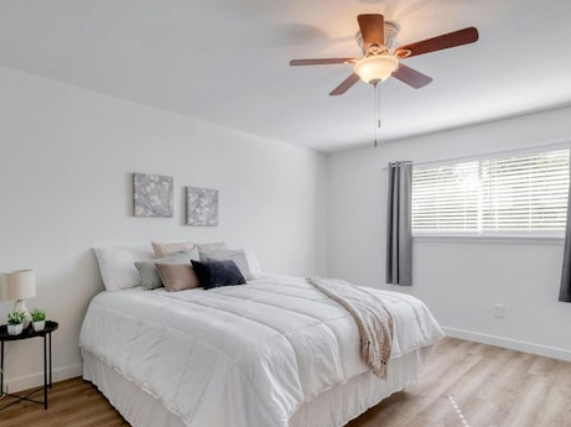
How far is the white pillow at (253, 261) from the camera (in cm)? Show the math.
Opposite edges: (247, 248), (256, 277)
Physical size: about 34.5 cm
Size in the image = sqrt((256 - 247)^2 + (277 - 248)^2) = 30 px
Focal length: about 350 px
Distance from the camera = focal length * physical size / size in the image = 350 * 34.5 / 30 = 402.5 cm
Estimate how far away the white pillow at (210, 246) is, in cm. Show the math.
Opposite edges: (195, 246), (225, 244)
Physical size: about 31.6 cm
Size in the image = sqrt((225 - 195)^2 + (246 - 244)^2) = 30 px
Distance from the camera = focal length * physical size / size in the image = 350 * 31.6 / 30 = 368.7 cm
